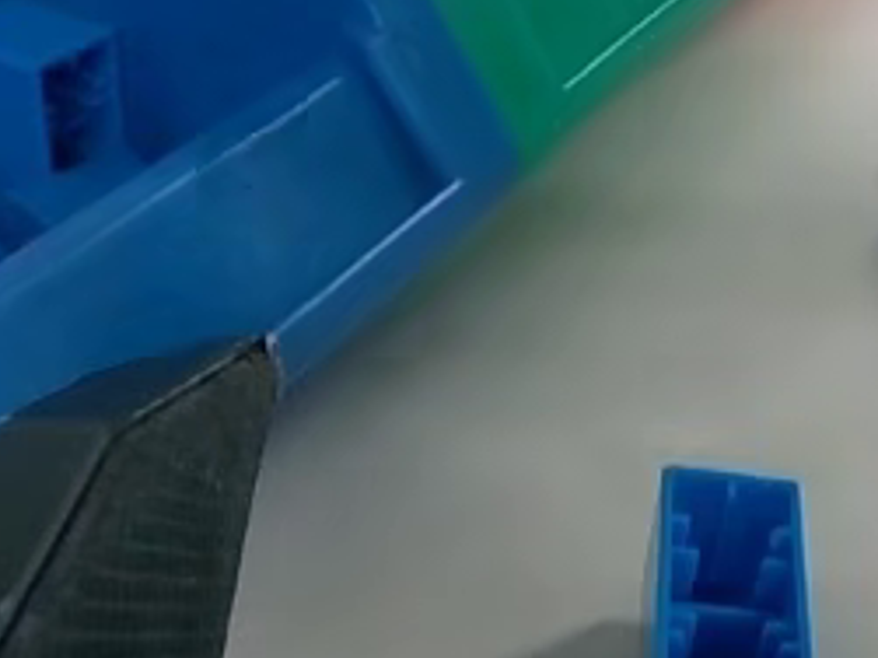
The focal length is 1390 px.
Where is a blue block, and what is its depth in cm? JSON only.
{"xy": [725, 635], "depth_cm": 14.6}
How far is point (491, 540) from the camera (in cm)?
17.5
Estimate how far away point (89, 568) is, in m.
0.068
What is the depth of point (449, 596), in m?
0.168
